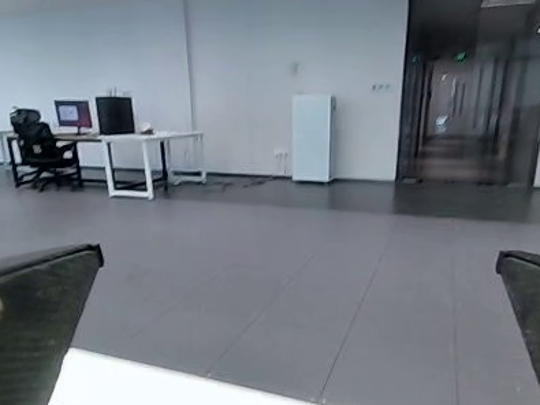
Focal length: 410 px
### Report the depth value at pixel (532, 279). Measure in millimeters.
81

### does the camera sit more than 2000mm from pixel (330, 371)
no

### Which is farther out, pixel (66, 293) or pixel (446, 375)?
pixel (446, 375)

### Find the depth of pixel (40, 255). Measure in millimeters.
82

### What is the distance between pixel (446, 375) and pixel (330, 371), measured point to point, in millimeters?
437

